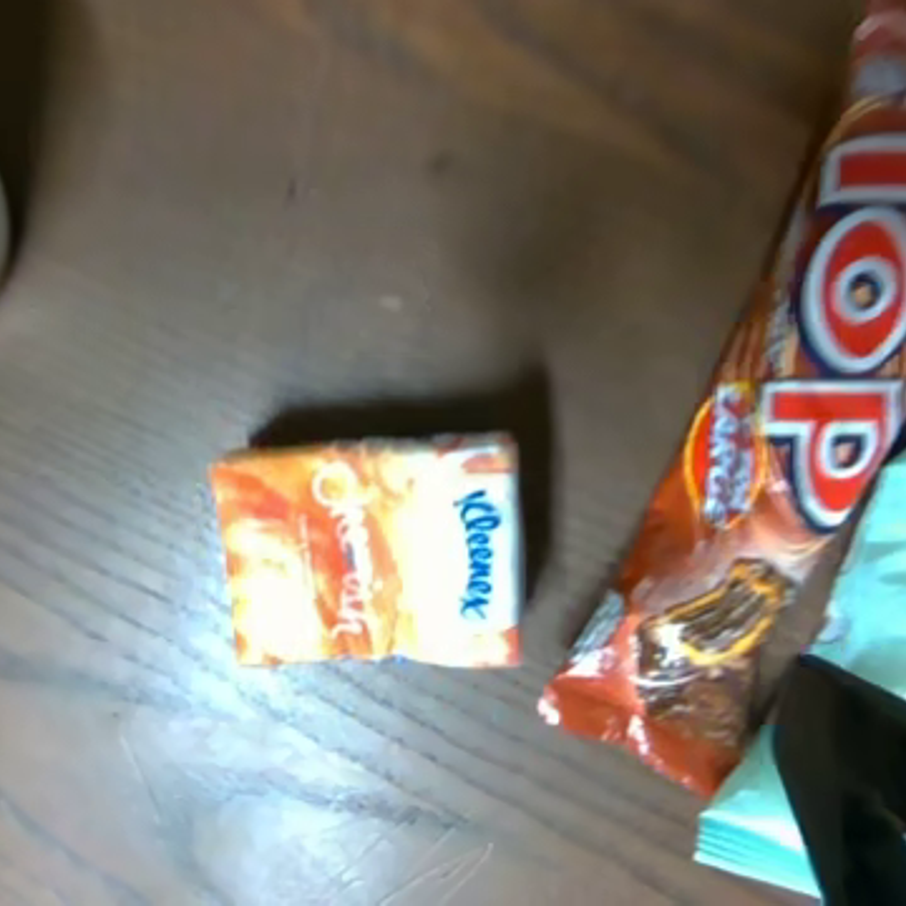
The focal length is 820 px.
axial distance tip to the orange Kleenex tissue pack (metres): 0.09
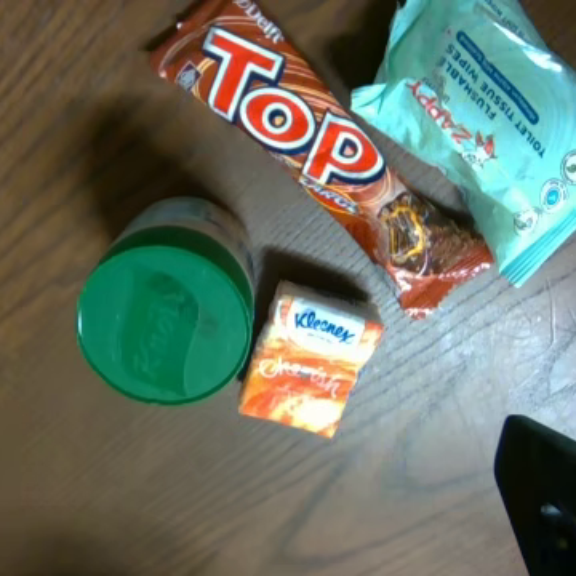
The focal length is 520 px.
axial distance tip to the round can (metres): 0.09
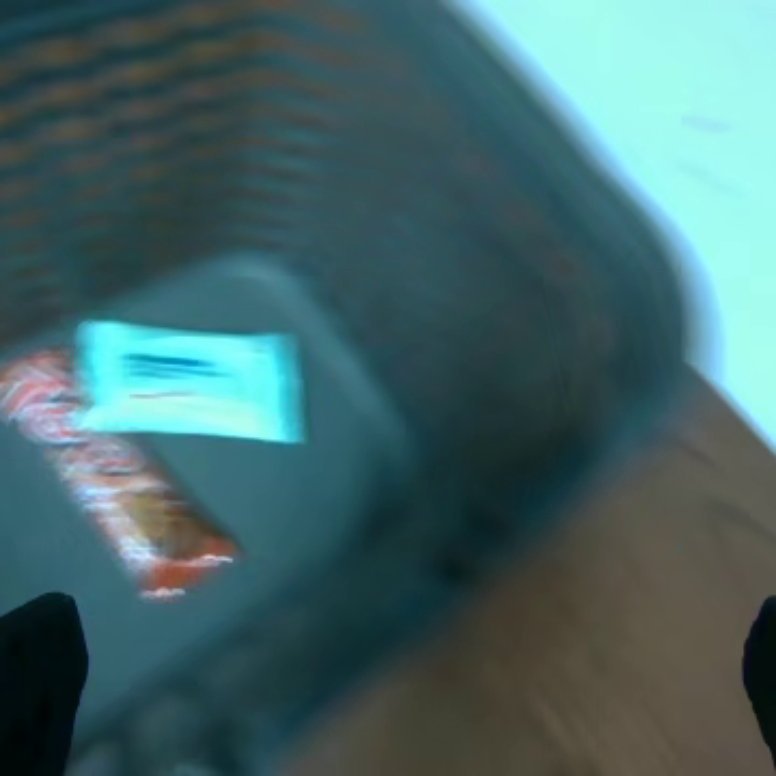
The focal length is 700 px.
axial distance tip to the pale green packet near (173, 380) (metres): 0.35
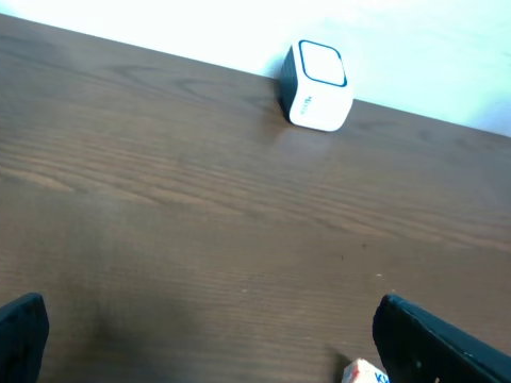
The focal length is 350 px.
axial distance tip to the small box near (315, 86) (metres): 0.42
